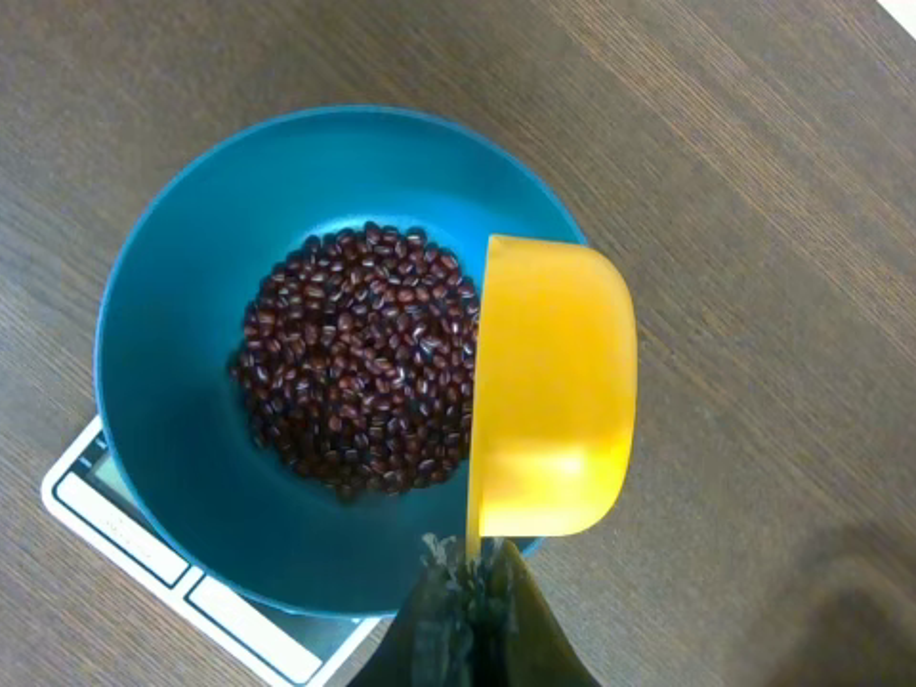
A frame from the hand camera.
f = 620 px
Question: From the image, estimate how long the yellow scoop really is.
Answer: It measures roughly 4.9 cm.

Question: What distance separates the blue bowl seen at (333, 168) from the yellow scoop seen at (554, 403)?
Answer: Somewhere around 17.1 cm.

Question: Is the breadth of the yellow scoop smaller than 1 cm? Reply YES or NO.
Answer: NO.

